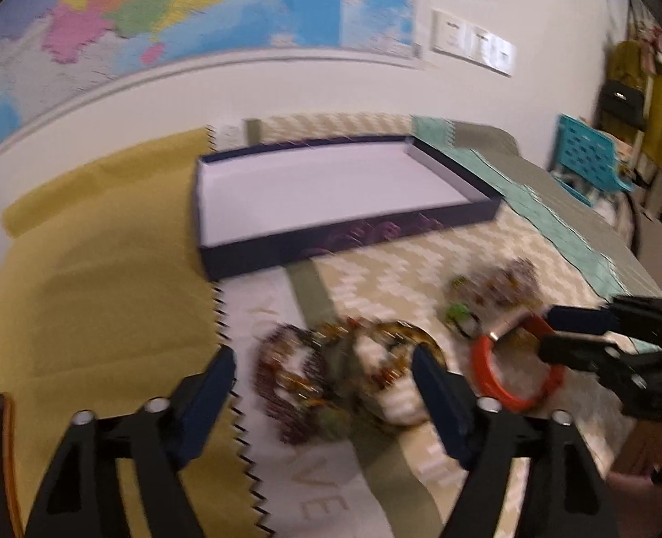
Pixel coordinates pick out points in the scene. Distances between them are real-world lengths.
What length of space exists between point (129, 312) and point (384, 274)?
18.8cm

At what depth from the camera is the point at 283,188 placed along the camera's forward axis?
0.283 metres

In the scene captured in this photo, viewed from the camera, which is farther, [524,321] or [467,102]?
[467,102]

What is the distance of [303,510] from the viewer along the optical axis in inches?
3.51

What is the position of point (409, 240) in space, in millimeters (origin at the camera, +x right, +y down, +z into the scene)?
(68, -25, 236)

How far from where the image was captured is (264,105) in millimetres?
364

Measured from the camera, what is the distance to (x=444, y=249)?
9.13 inches

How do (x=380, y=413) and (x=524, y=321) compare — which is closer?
(x=380, y=413)

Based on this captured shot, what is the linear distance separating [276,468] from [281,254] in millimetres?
137

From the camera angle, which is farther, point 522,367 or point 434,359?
point 522,367

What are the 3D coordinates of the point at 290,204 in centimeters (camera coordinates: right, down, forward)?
(-3.8, -6.2, 26.1)

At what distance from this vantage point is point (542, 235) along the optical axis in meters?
0.266

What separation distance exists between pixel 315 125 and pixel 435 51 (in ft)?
0.925

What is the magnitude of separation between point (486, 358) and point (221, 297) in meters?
0.171

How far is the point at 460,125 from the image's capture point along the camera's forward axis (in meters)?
0.482

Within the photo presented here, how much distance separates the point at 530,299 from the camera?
0.183 meters

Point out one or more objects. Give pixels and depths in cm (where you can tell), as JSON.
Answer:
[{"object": "purple bead bracelet", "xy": [286, 388]}, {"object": "bangle", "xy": [405, 372]}, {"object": "blue plastic crate", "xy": [590, 157]}, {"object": "tray", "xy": [348, 240], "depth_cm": 21.0}]

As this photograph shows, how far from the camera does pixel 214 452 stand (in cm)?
10.5
